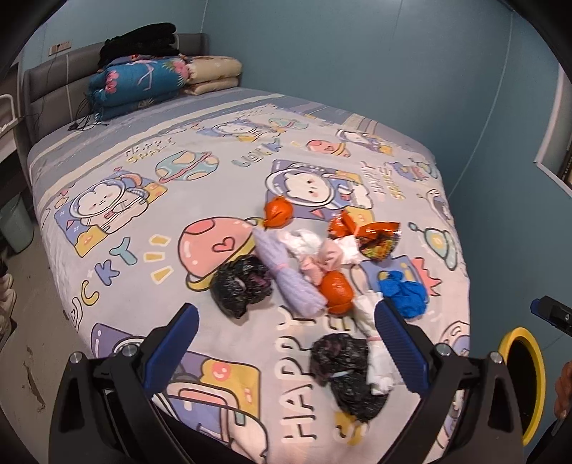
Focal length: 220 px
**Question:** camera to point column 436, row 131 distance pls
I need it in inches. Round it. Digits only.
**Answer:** 47

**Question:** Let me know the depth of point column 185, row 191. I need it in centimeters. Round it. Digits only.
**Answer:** 44

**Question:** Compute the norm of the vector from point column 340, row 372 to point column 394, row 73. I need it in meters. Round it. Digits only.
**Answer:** 1.76

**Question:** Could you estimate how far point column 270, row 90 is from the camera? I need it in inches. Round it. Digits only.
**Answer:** 63

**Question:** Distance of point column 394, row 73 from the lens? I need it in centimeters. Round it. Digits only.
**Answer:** 107

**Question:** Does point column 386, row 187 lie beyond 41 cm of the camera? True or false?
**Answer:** true

